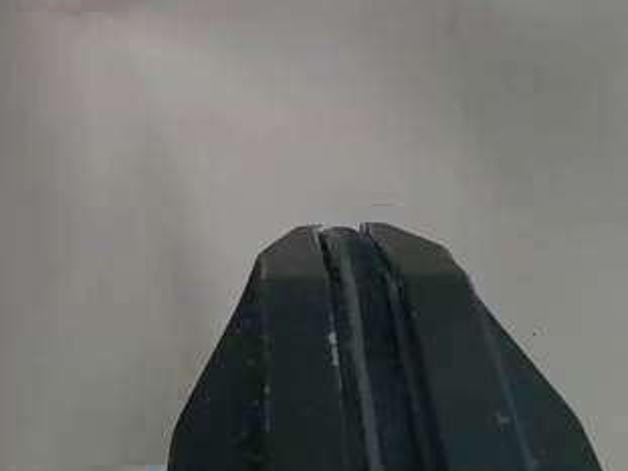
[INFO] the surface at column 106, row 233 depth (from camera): 186 mm
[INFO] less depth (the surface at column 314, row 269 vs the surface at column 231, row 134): the surface at column 314, row 269
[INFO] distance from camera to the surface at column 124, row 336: 180 mm
